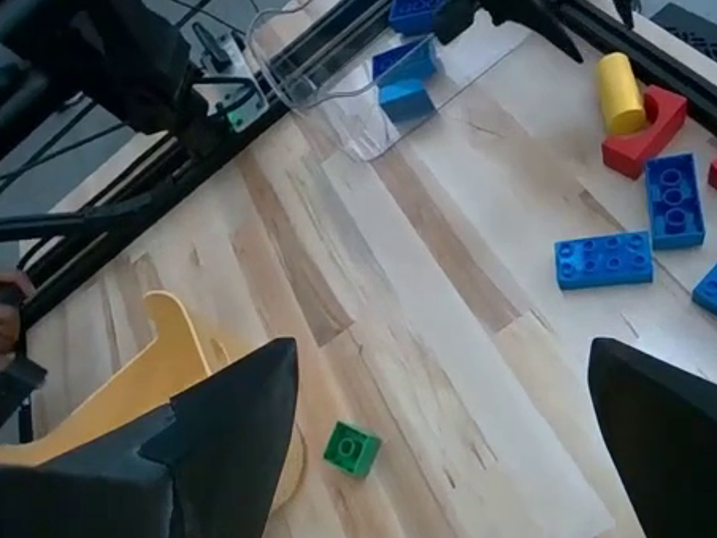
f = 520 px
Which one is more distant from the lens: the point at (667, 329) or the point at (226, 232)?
the point at (226, 232)
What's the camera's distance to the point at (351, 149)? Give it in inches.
approximately 21.2 in
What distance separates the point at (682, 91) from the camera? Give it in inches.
approximately 14.5 in
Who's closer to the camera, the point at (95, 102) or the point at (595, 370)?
the point at (595, 370)
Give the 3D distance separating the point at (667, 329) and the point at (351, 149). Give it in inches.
approximately 13.4 in
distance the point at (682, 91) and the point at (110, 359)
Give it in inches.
approximately 24.3 in
